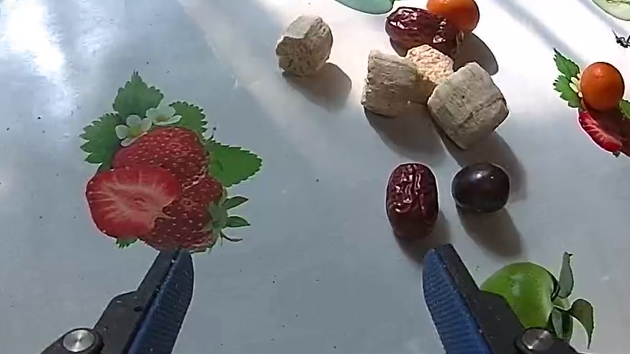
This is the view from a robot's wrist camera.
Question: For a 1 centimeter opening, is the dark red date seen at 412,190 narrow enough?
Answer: No

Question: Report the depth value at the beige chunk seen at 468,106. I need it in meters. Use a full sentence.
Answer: From the viewpoint of this photo, the beige chunk seen at 468,106 is 0.190 meters away.

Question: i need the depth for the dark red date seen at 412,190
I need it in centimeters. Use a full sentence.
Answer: From the viewpoint of this photo, the dark red date seen at 412,190 is 16.8 centimeters away.

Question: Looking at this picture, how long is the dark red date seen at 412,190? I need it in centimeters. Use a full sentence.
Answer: The physical length of the dark red date seen at 412,190 comes to roughly 3.1 centimeters.

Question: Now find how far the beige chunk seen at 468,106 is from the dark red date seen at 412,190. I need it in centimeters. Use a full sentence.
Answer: The dark red date seen at 412,190 and the beige chunk seen at 468,106 sit about 5.1 centimeters from each other.

